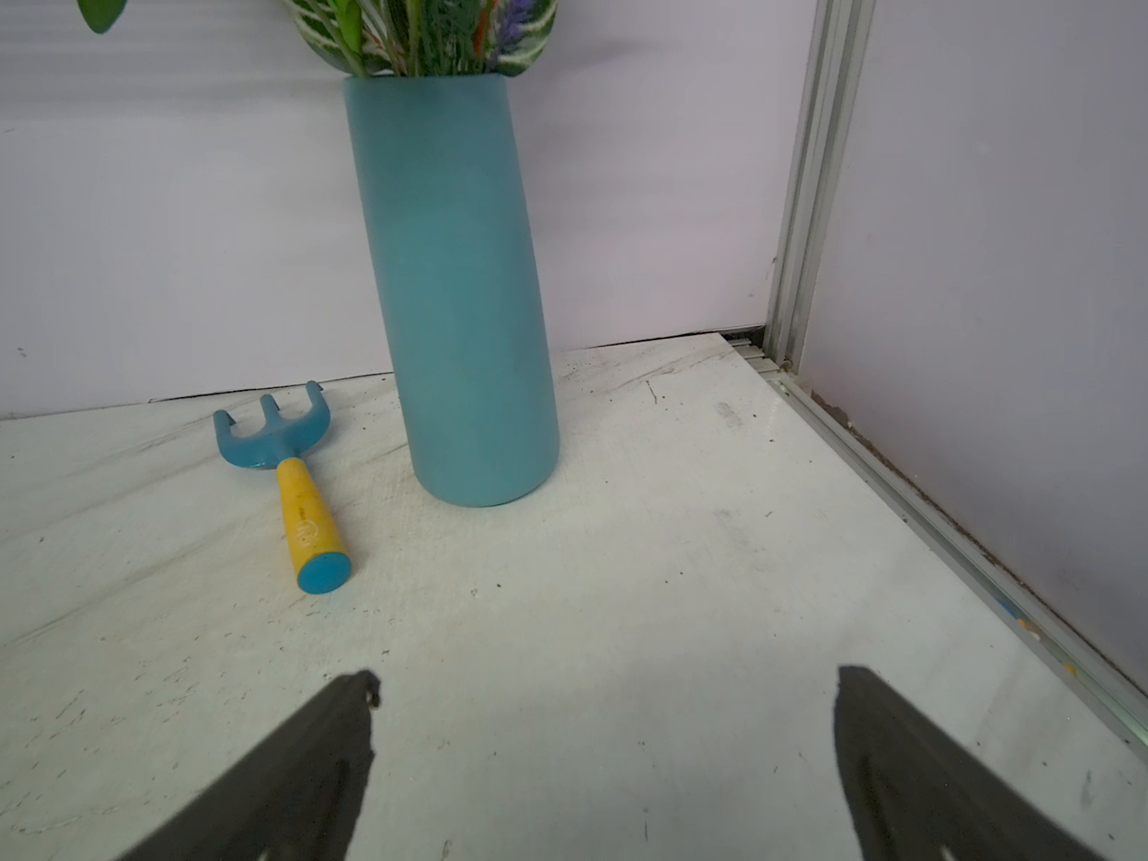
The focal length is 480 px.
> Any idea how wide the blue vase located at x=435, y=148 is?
8.1 centimeters
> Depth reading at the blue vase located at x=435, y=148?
20.7 centimeters
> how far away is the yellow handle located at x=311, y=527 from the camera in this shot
26.3 centimeters
